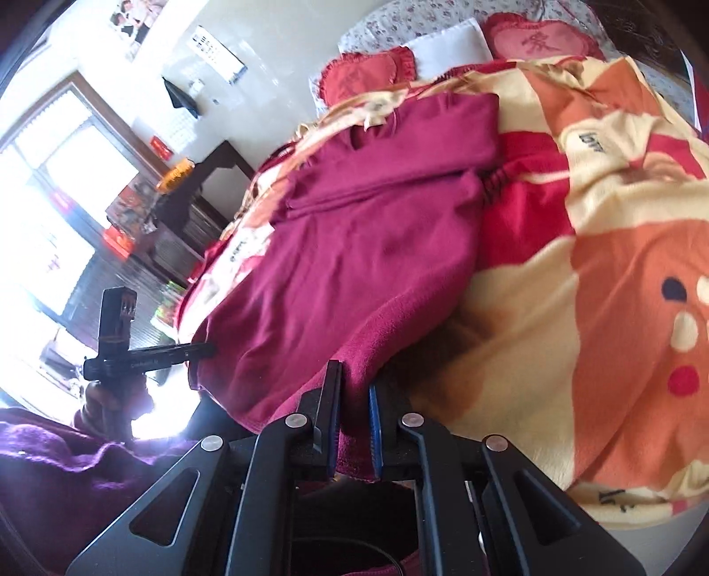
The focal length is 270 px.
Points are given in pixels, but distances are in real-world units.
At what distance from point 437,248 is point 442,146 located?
15.1cm

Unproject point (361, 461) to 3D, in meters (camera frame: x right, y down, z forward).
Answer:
(0.003, 0.071, 0.103)

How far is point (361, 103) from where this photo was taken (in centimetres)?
56.7

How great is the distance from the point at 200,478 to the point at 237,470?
1.4 cm

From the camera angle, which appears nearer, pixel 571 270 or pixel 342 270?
pixel 571 270

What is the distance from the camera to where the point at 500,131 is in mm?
259

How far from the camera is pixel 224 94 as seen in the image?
1286 mm

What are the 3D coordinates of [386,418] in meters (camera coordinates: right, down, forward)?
(0.010, 0.039, 0.082)

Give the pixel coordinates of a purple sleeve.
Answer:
(66, 456)

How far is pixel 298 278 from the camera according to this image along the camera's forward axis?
333mm

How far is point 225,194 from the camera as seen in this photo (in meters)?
2.125

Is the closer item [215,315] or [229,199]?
[215,315]

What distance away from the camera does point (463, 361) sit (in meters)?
0.162

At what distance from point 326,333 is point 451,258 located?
5.09 inches

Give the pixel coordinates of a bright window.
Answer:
(66, 186)

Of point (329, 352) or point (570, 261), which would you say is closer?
point (570, 261)

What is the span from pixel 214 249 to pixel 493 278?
1.918 ft

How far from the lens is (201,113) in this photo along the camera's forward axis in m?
1.421

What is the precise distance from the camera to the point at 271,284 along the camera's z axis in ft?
1.137
